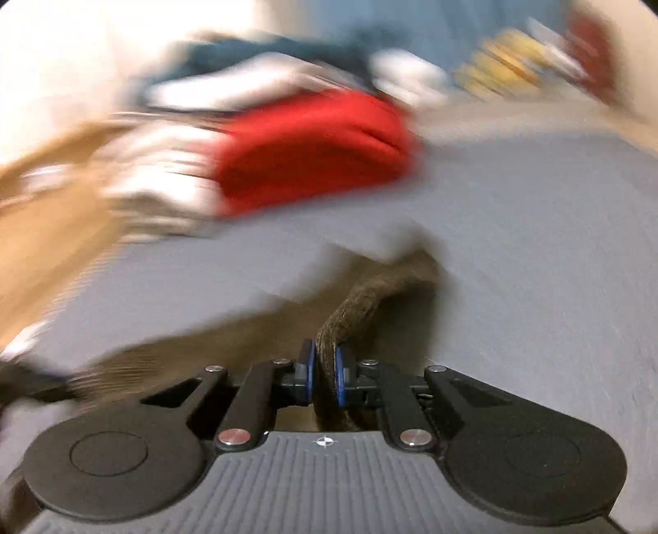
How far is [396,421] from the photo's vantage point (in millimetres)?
62

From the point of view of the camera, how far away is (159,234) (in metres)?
1.074

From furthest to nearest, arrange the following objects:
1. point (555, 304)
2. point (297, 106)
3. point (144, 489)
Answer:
point (297, 106), point (555, 304), point (144, 489)

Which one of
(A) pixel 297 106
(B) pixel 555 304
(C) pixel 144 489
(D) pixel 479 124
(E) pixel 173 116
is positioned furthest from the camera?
(D) pixel 479 124

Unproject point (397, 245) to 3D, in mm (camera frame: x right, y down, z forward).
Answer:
(108, -50, 465)

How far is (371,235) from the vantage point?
52.3cm

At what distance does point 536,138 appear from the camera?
29.89 inches

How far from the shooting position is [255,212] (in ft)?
2.922

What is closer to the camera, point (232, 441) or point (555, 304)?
point (232, 441)

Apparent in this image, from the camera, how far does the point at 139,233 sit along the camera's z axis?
1.116 m

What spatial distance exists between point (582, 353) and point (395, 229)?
367 millimetres

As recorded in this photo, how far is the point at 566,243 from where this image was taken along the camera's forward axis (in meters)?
0.330

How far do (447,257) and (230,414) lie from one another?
0.388 meters

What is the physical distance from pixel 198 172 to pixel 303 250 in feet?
1.872

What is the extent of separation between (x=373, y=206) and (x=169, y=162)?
729mm

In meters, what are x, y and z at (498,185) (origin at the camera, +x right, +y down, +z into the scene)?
(0.355, -0.194, 0.548)

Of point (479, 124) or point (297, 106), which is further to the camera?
point (479, 124)

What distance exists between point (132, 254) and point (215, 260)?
614mm

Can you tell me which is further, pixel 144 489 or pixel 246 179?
pixel 246 179

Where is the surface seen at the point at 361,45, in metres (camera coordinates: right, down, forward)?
(0.093, -0.642, 0.666)

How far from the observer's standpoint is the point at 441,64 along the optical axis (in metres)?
1.386

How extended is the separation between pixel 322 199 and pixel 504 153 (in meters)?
0.536

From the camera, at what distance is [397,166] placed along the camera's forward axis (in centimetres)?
69.0
